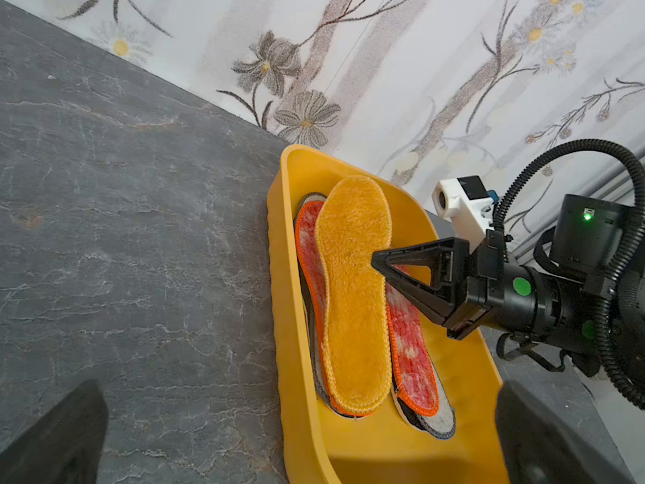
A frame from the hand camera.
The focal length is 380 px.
**Question:** For the next grasp on the fuzzy orange-yellow insole at [352, 311], shift left or shift right? Use a full sentence.
**Answer:** To center on the fuzzy orange-yellow insole at [352, 311], the arm must translate right.

**Question:** If the hand keeps moving straight where it points, how far until the fingertips are level with the fuzzy orange-yellow insole at [352, 311] in centimetres? A rough figure will do. Use a full sentence.
**Answer:** Ignoring sideways offset, the fuzzy orange-yellow insole at [352, 311] is ahead of the fingertips along the approach axis by 20 cm.

